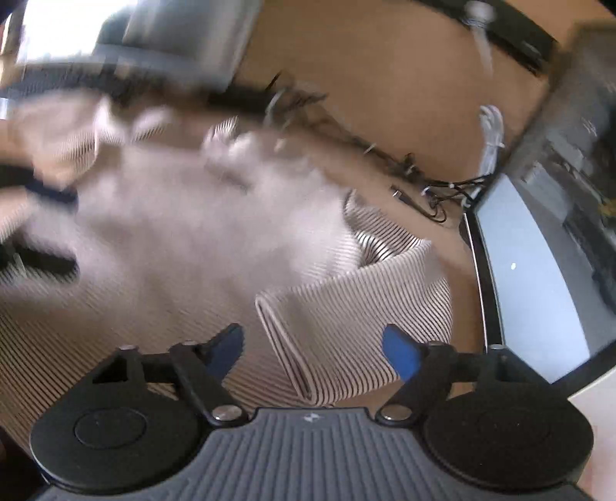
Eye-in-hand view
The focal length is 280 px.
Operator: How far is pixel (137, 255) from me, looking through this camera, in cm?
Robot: 19.8 cm
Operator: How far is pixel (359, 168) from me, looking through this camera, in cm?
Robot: 44.2 cm
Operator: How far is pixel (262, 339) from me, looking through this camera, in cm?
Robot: 19.4 cm
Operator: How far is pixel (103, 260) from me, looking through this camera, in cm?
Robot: 18.6 cm
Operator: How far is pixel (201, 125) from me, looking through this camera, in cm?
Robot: 38.8 cm
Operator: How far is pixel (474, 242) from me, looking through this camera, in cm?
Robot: 36.5 cm
